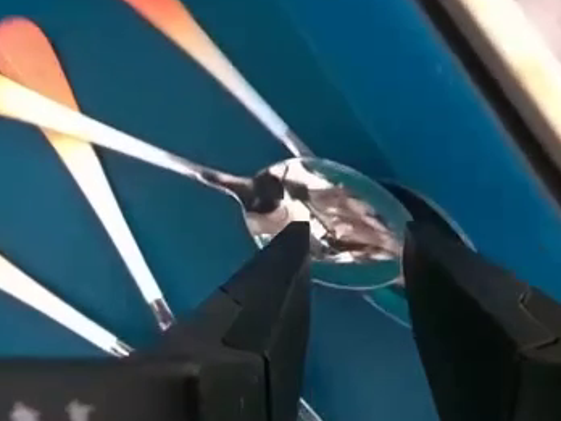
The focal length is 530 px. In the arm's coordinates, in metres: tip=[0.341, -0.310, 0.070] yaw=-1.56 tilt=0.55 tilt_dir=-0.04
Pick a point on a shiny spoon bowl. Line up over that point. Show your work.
Shiny spoon bowl: pixel (331, 221)
Where the gripper would land: (352, 249)
Error right in the picture ≈ -0.006 m
Error up in the picture ≈ 0.007 m
Picture right, in the arm's axes = (cos(yaw), sin(yaw)) = (cos(-1.56), sin(-1.56)) = (0.011, -1.000)
Picture up, in the arm's axes = (-sin(yaw), cos(yaw)) = (1.000, 0.011)
Move = error right × picture right + error up × picture up = -0.006 × (0.011, -1.000) + 0.007 × (1.000, 0.011) = (0.007, 0.006) m
New position = tip + move = (0.341, -0.310) + (0.007, 0.006) = (0.348, -0.304) m
Distance to move = √(0.007² + 0.006²) = 0.009 m
Lined up before moving (within 0.02 m)? 0.009 < 0.02, so yes
